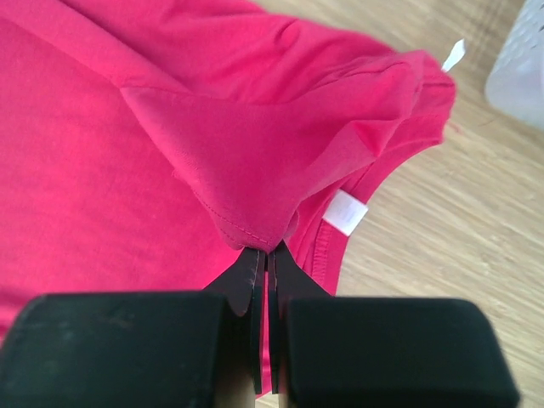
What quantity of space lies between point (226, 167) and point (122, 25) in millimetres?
125

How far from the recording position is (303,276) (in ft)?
0.32

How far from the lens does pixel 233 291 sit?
8.5cm

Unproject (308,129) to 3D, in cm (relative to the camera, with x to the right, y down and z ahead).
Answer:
(2.4, -5.0, 22.7)

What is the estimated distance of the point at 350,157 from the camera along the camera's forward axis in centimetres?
20.8

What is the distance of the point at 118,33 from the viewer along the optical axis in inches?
8.86

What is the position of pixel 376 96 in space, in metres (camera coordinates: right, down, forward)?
(0.066, -0.068, 0.211)

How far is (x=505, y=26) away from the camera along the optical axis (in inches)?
10.03

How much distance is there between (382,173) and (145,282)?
7.88 inches

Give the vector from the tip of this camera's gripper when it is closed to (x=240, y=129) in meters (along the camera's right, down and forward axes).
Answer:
(-0.019, -0.068, 0.075)

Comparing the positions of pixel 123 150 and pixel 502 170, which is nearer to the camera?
pixel 123 150

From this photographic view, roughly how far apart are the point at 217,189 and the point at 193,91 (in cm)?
8.7

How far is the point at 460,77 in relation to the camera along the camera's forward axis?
0.845 ft

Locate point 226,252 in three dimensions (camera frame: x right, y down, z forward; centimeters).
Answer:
(-3.6, 3.8, 25.7)

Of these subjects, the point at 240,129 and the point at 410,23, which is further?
the point at 410,23

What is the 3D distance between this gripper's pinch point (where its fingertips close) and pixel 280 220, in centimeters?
1.5

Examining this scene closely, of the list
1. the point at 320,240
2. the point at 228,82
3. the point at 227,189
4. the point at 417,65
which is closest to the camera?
the point at 227,189

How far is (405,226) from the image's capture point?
0.890ft

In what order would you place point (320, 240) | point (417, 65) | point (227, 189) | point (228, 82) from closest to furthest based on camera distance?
1. point (227, 189)
2. point (417, 65)
3. point (228, 82)
4. point (320, 240)

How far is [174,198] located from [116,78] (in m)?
0.09

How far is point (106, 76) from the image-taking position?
0.23m

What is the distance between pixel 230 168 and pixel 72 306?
0.17 meters

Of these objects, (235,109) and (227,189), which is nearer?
(227,189)

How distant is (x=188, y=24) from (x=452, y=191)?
23.8 cm

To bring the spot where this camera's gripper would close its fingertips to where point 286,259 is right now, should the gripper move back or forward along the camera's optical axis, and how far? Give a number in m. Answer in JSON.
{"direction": "back", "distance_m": 0.036}

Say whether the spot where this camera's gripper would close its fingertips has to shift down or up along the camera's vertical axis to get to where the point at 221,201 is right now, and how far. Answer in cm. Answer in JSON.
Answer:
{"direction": "up", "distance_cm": 1.9}

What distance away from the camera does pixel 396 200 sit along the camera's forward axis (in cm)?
26.7
